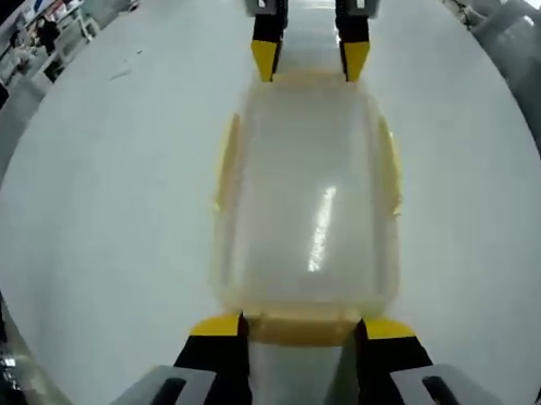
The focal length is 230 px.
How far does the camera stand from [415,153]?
0.149 meters

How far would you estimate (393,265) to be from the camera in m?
0.124

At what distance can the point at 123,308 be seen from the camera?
0.458 ft

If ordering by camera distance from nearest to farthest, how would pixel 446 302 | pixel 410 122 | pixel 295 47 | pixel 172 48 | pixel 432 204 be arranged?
pixel 446 302 → pixel 432 204 → pixel 410 122 → pixel 295 47 → pixel 172 48

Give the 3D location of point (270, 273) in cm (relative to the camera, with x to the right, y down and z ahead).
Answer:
(-0.1, 4.3, 13.5)

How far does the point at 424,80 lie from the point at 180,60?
293 millimetres

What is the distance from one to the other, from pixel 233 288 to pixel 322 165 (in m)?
0.101

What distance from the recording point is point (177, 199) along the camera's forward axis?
0.164 meters

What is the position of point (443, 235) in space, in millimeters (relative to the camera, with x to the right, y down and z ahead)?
(117, 22, 124)

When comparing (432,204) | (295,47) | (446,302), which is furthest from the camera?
(295,47)

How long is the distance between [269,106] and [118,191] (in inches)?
6.10

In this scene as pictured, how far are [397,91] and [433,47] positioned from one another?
0.153 m

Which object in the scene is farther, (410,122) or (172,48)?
(172,48)

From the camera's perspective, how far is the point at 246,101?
0.622ft

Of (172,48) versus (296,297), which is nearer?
(296,297)

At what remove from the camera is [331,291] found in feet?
0.409

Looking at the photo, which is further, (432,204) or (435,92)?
(435,92)

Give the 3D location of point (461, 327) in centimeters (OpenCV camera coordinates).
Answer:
(12.6, 8.6, 9.8)

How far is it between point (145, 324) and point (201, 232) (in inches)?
3.28

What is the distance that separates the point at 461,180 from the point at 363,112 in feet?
0.325

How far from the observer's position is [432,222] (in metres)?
0.128

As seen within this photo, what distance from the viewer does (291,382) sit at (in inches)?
4.24

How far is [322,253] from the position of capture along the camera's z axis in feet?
0.441
